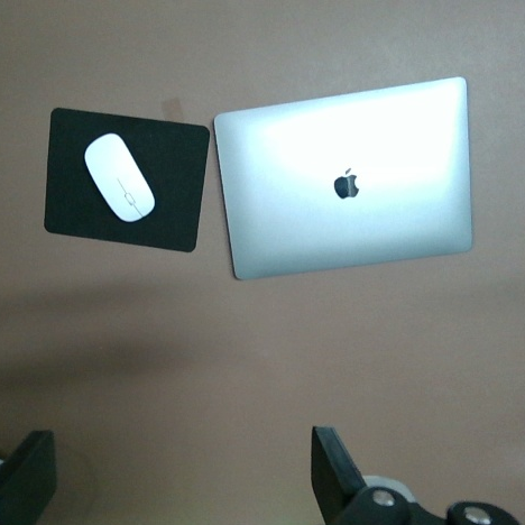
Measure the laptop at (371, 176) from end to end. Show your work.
Real size ≈ 30.3 cm
Opposite edges: (223, 196), (469, 163)
Size in the image = sqrt((469 - 223)^2 + (196 - 163)^2) = 248 px
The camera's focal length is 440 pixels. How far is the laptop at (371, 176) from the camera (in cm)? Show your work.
Depth = focal length * real size / size in the image = 440 * 30.3 / 248 = 53.8 cm
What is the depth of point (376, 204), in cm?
54.2
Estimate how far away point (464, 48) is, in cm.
50.8
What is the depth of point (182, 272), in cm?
58.2
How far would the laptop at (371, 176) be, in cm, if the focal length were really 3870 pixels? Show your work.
Depth = focal length * real size / size in the image = 3870 * 30.3 / 248 = 472.8 cm
